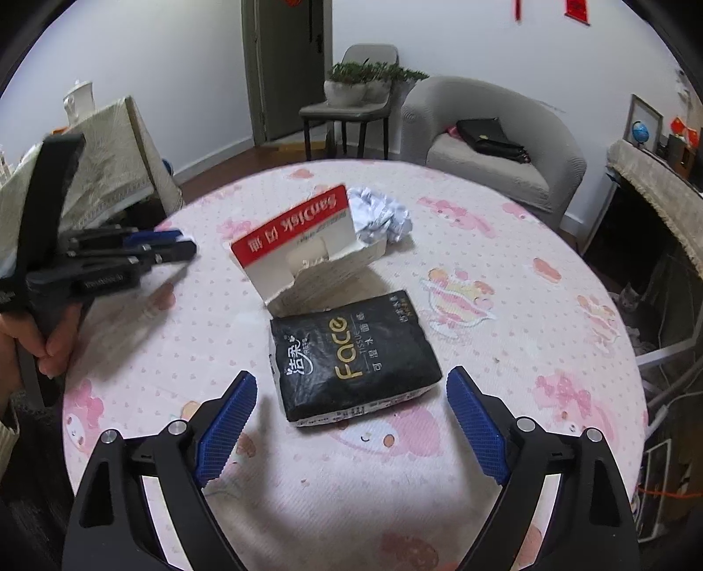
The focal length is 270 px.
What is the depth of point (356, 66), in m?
0.956
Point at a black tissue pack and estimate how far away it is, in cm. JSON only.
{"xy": [351, 355], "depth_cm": 11.5}
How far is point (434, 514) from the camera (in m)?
0.087
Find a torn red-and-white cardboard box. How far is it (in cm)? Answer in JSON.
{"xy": [302, 245], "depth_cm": 16.1}
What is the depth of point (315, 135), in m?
2.173
